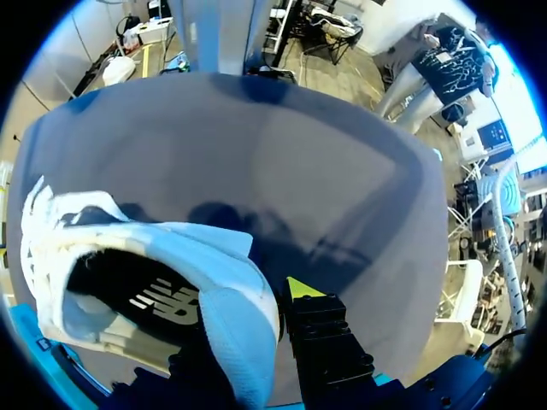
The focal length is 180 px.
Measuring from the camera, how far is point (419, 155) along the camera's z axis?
352 millimetres

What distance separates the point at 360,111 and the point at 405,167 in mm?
165

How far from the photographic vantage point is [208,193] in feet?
0.758

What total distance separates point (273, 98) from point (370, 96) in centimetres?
182.3

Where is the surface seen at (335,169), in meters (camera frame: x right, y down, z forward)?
(0.103, -0.065, 0.277)

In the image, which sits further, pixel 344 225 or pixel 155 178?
pixel 344 225

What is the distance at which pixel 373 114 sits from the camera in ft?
1.069

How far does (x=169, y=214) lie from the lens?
0.215 metres

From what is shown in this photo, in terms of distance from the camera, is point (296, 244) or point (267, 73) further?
point (267, 73)

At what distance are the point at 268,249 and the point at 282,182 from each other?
9.6cm

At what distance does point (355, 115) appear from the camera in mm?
310

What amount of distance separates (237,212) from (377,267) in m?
0.258

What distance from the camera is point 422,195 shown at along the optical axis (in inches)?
13.06

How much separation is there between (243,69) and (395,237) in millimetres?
769

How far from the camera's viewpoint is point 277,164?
0.842 ft

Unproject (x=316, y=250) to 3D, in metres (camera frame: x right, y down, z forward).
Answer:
(0.064, 0.060, 0.252)

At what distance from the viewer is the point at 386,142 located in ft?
1.054

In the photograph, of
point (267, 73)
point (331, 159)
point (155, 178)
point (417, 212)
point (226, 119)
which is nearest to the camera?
point (155, 178)

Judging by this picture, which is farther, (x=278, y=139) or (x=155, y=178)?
(x=278, y=139)

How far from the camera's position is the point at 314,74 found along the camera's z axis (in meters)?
1.286

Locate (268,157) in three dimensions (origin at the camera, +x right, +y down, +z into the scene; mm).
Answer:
(-5, -75, 256)

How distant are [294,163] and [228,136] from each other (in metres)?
0.107

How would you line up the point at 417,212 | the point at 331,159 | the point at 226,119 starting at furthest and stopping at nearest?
the point at 417,212 → the point at 331,159 → the point at 226,119
